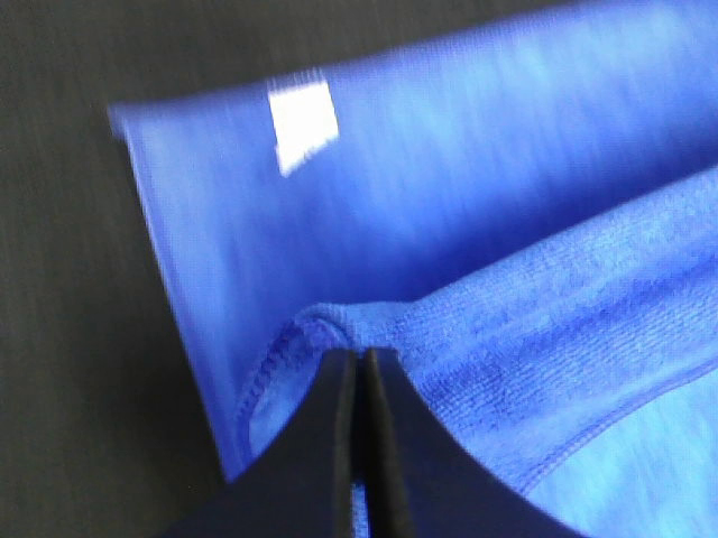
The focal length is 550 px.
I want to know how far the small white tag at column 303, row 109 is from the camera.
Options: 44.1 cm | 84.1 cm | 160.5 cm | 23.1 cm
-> 23.1 cm
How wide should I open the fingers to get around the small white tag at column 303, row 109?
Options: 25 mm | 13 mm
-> 25 mm
